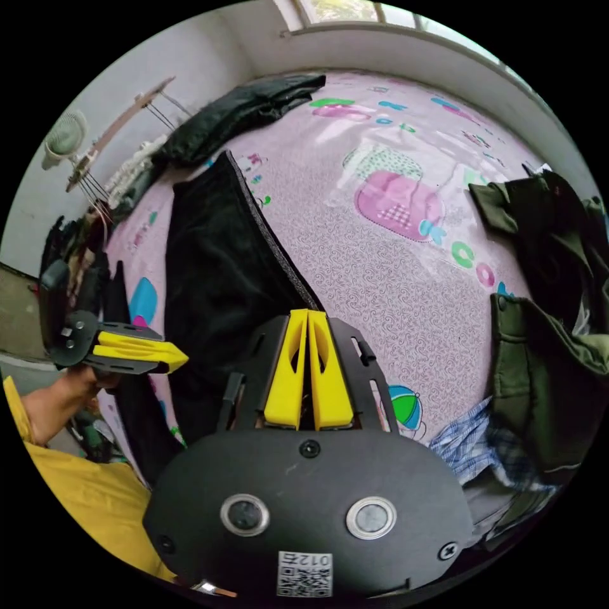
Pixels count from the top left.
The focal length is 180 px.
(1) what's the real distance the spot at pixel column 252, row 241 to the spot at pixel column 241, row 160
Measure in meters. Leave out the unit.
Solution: 0.253
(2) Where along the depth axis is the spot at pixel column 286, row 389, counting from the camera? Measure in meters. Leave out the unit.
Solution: 0.067
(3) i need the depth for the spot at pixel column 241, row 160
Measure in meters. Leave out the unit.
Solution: 0.297
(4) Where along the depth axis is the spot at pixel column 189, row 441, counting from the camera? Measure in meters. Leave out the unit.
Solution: 0.201
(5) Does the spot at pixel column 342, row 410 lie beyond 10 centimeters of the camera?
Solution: no
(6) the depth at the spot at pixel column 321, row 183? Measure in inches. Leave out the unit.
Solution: 9.3
